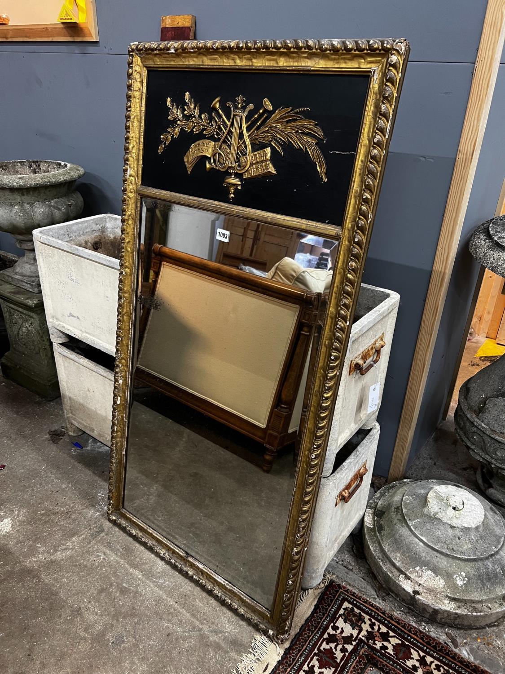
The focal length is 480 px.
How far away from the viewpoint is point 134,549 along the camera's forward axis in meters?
1.80

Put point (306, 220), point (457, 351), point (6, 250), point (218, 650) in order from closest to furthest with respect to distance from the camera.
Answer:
point (306, 220) → point (218, 650) → point (457, 351) → point (6, 250)

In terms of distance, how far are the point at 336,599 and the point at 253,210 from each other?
134 cm

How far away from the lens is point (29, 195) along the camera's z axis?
7.17ft

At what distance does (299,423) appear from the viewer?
134 centimetres

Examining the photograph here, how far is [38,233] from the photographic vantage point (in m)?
1.97

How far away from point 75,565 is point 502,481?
1712mm

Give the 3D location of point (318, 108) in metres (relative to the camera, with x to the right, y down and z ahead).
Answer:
(0.15, -0.53, 1.11)

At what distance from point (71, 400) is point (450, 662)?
1.77 m

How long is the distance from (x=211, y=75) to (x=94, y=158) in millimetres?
1457

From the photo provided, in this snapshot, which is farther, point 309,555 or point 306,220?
point 309,555

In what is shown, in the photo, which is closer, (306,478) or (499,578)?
(306,478)

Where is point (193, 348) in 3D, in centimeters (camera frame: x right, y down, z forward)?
(-19, 4, 157)

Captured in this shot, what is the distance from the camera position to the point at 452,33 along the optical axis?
1424 mm

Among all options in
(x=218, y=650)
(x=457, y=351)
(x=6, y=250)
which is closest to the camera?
(x=218, y=650)

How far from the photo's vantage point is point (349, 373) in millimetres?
1396

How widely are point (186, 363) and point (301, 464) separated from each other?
52 centimetres

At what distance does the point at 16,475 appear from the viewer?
2.09 m

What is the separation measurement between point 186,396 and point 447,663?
1.17 metres

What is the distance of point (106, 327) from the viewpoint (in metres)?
1.91

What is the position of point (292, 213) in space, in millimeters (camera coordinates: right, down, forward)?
(100, -308, 1200)

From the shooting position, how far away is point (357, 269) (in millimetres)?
1156

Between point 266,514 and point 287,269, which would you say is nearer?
point 287,269
